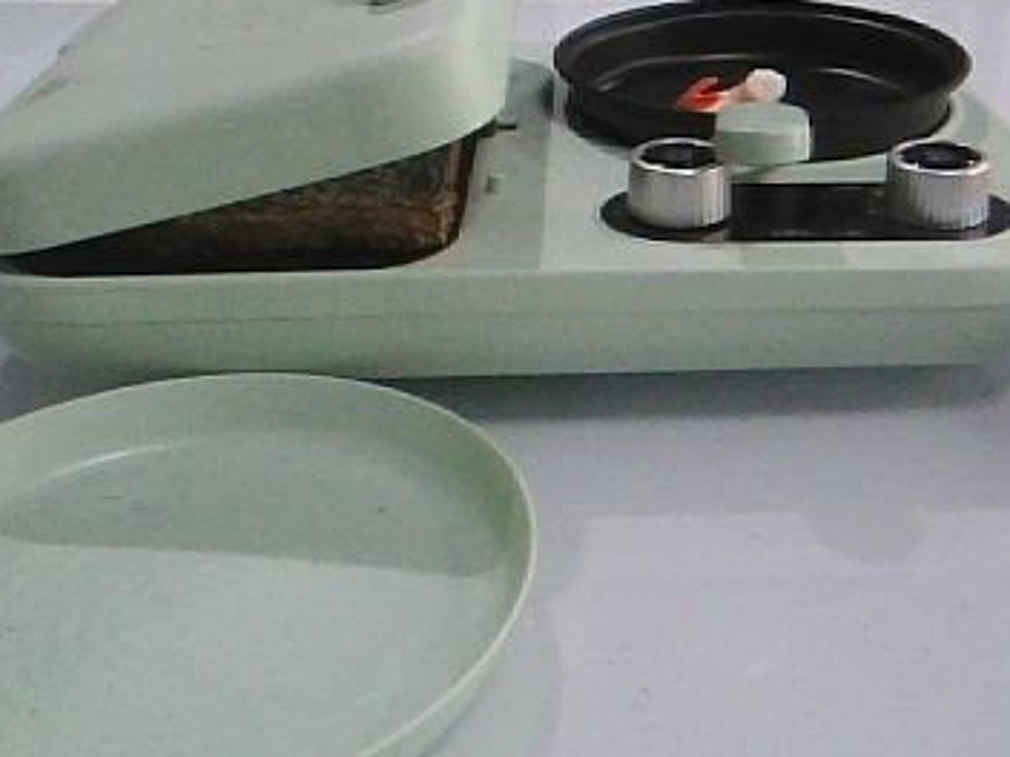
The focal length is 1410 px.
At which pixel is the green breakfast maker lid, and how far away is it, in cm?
(274, 70), 40.6 cm
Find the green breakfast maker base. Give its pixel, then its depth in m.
(552, 273), 0.427 m
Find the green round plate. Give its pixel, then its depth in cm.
(167, 626), 35.3 cm
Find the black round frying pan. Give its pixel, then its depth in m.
(870, 81), 0.612 m
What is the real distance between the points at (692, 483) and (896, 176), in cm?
11.8
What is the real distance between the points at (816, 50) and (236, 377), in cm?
31.3
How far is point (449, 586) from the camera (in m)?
0.37
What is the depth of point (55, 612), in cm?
35.9
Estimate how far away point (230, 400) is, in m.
0.43
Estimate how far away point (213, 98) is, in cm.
40.3
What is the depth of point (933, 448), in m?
0.45
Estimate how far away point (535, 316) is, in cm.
42.7
